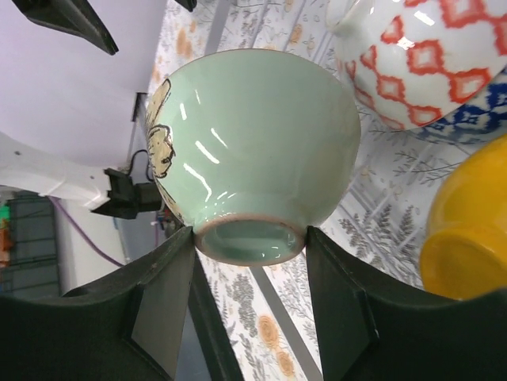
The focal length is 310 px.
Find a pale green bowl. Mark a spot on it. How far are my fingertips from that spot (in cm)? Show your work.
Where the fingertips would meet: at (250, 234), depth ≈ 14.9 cm
Pale green bowl: at (254, 130), depth ≈ 12.4 cm
Ahead = object depth − fingertip depth = 12.4 − 14.9 = -2.5 cm
Right of the fingertips ≈ 0.2 cm
Down from the fingertips ≈ -4.4 cm
Straight-line distance = √(ahead² + right² + down²) = √((-2.5)² + 0.2² + (-4.4)²) = 5.1 cm
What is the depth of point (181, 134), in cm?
13.2
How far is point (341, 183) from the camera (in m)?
0.149
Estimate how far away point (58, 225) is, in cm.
250.2
